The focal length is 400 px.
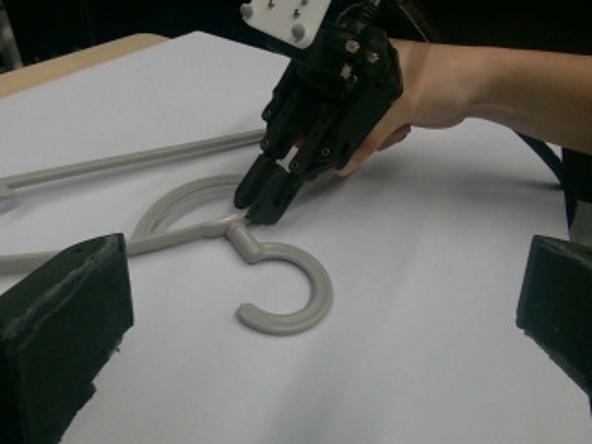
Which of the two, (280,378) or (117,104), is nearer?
(280,378)

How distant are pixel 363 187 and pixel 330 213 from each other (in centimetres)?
4.9

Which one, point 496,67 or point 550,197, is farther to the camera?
point 550,197

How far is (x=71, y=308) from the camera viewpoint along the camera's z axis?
0.064m

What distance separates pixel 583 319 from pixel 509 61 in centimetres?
25.5

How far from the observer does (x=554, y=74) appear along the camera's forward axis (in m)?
0.278

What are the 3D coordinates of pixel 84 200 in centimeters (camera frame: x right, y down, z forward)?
(-14.9, -1.5, 27.6)

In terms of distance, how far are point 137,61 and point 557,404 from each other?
51.0 cm

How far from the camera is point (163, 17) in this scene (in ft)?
4.617

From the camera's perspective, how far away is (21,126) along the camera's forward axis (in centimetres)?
33.6

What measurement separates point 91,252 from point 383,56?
20.5 cm

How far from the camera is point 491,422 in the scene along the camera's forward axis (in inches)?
7.74

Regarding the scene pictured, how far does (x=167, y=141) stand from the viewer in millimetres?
349

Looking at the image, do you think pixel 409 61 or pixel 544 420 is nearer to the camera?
pixel 544 420

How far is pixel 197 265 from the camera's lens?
0.246 metres

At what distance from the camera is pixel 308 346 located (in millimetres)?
214

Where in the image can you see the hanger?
(320, 293)

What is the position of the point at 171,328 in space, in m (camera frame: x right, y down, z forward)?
(-0.066, 0.056, 0.210)
